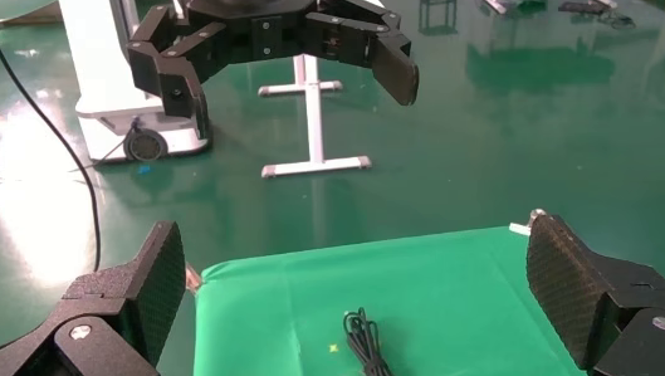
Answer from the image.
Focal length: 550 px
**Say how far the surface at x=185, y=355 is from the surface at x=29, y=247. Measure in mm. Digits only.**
648

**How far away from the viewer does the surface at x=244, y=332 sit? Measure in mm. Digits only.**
791

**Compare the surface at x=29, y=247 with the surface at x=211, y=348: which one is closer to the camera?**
surface at x=211, y=348

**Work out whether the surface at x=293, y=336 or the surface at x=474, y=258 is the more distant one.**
surface at x=474, y=258

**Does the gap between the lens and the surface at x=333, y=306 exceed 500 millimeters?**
Yes.

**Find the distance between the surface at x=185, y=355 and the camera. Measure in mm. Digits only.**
797

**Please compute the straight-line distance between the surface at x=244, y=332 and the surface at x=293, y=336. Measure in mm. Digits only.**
73

